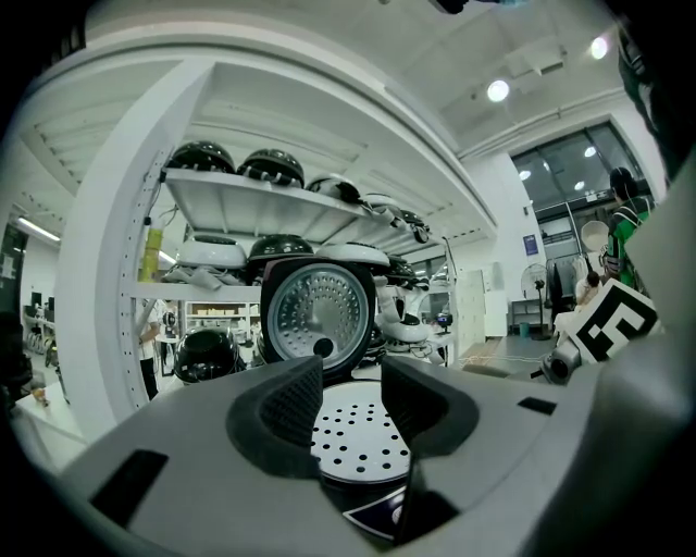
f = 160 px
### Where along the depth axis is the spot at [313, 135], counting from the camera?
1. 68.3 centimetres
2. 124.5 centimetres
2

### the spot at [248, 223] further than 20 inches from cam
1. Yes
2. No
1

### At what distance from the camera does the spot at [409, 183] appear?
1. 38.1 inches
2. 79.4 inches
2

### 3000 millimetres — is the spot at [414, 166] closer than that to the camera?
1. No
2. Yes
2

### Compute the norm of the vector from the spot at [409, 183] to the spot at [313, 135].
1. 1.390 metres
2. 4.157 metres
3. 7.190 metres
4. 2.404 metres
1

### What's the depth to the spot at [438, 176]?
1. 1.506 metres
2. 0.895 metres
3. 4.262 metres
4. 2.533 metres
1

